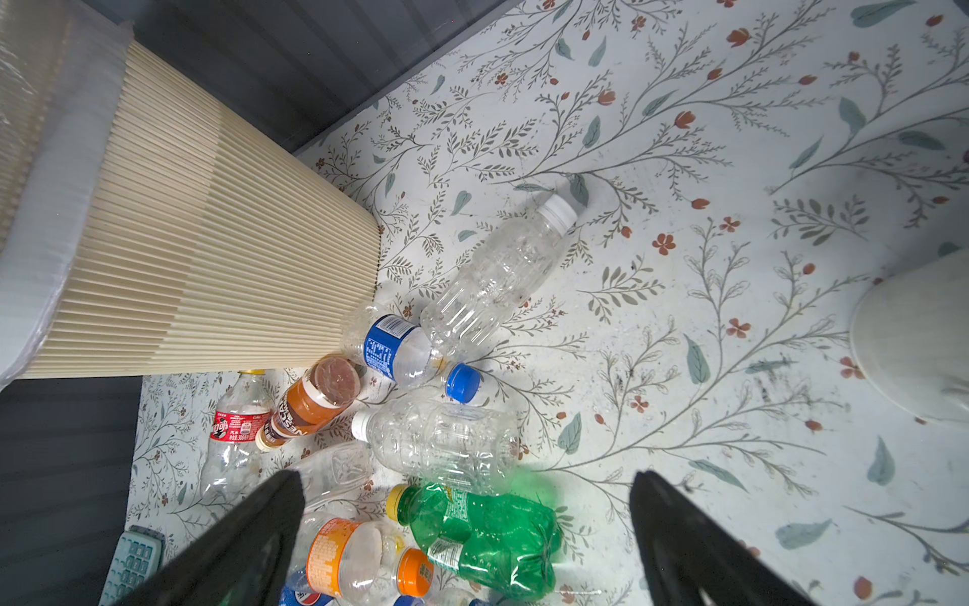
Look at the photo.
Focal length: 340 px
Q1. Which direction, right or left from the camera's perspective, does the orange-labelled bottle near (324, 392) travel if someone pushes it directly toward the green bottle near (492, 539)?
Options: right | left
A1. right

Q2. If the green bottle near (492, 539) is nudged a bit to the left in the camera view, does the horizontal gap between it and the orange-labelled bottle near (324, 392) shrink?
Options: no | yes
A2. yes

